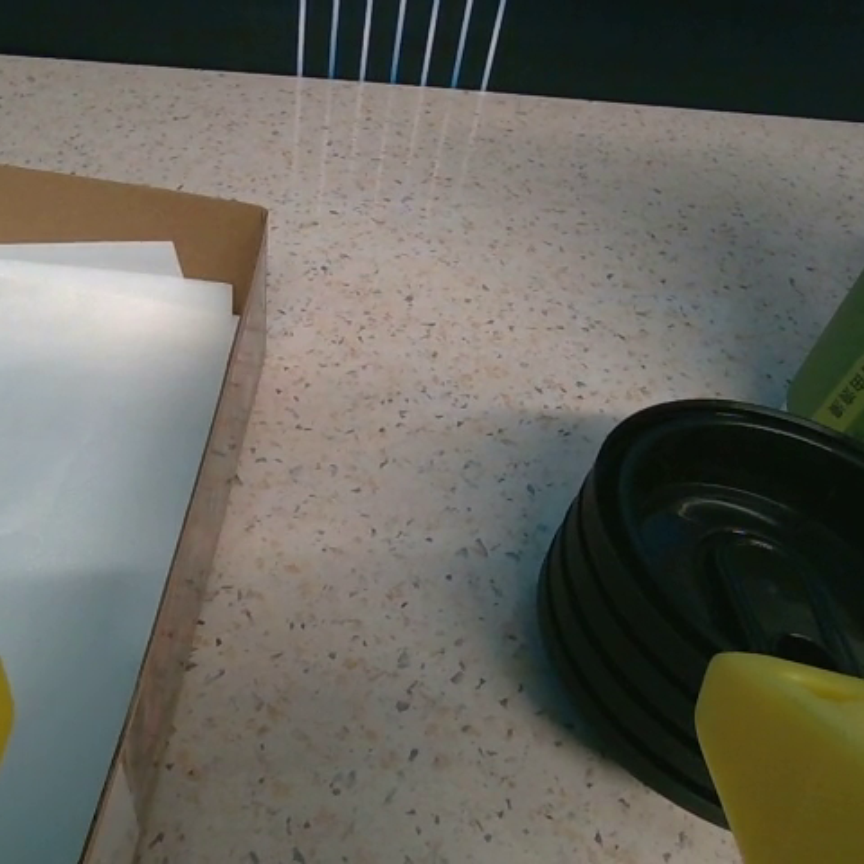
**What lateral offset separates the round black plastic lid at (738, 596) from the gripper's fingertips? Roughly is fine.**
Close to 83 millimetres right.

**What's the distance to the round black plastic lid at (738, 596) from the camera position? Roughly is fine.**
It's roughly 150 millimetres from the lens.

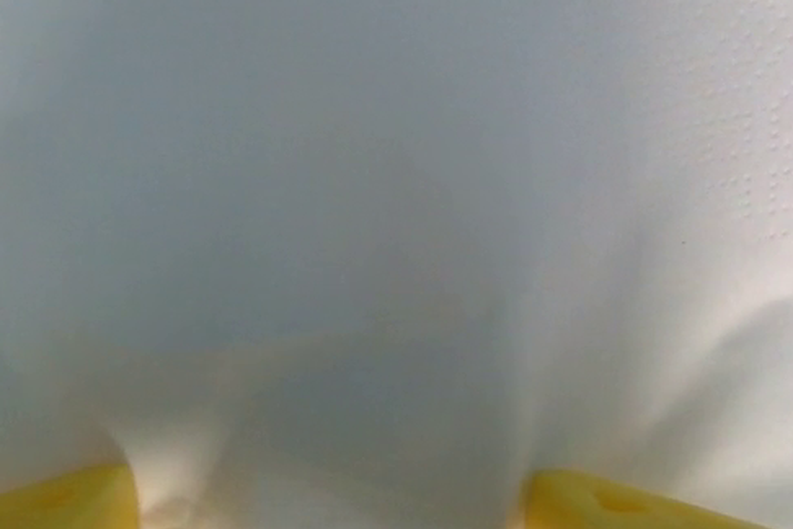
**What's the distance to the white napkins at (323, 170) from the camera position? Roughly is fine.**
It's roughly 79 millimetres from the lens.

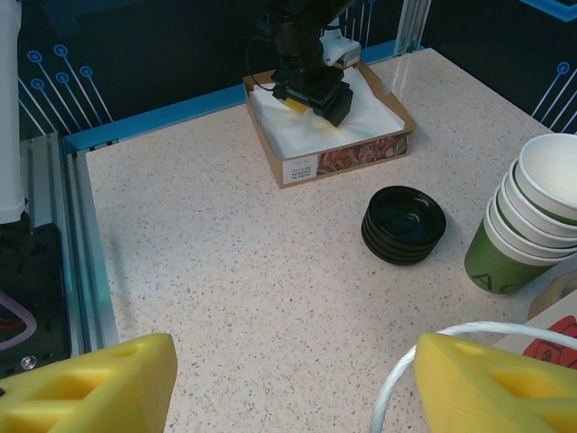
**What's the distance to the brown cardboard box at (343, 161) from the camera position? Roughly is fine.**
It's roughly 510 millimetres from the lens.

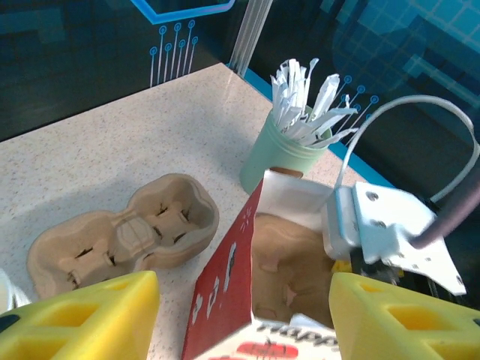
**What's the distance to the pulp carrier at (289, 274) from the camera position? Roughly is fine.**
It's roughly 288 millimetres from the lens.

